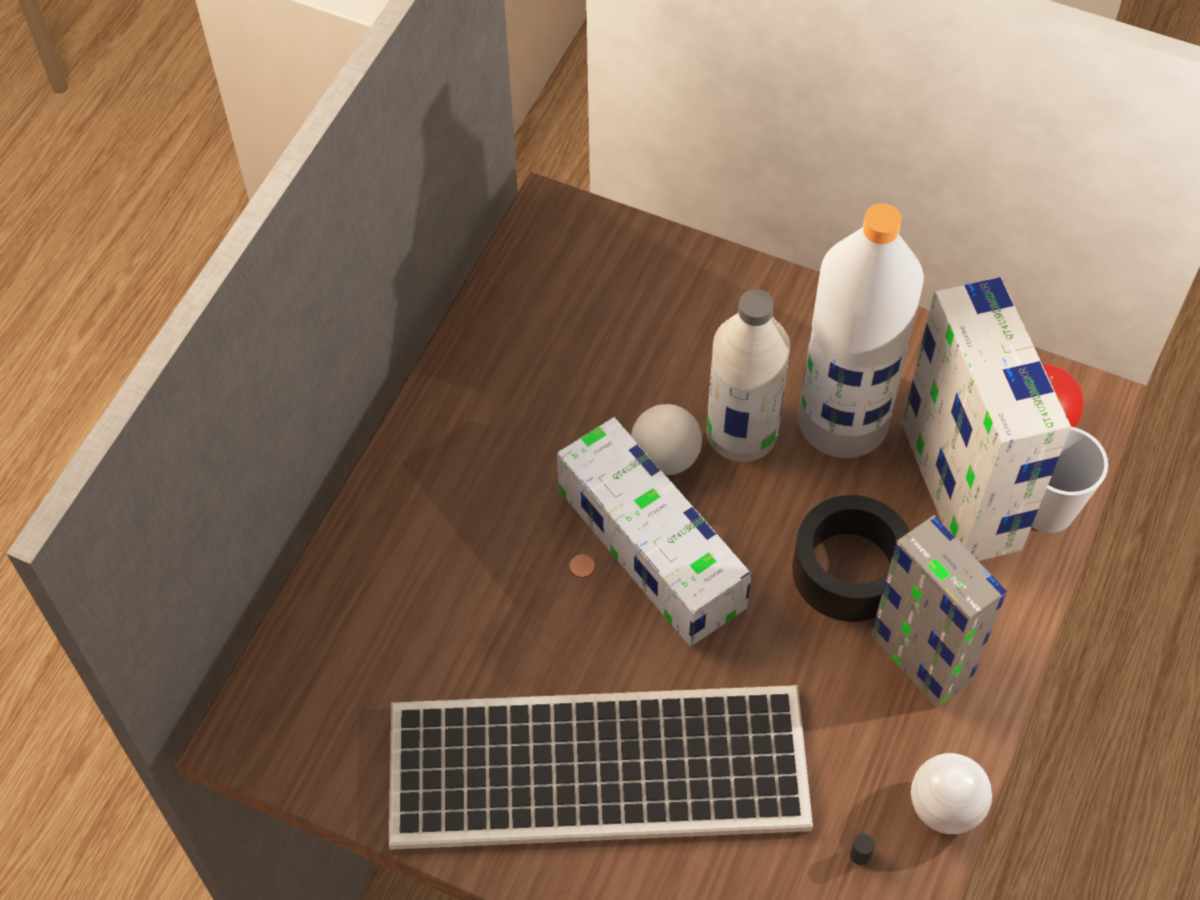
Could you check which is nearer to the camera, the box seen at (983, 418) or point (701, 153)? The box seen at (983, 418)
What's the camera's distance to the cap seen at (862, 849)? Approx. 1.54 m
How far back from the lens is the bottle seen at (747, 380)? Approx. 1.65 m
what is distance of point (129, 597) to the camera Approx. 1.47 m
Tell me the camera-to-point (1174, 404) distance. Approx. 2.84 m
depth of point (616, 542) Approx. 1.69 m
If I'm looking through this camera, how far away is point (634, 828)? Approx. 1.57 m
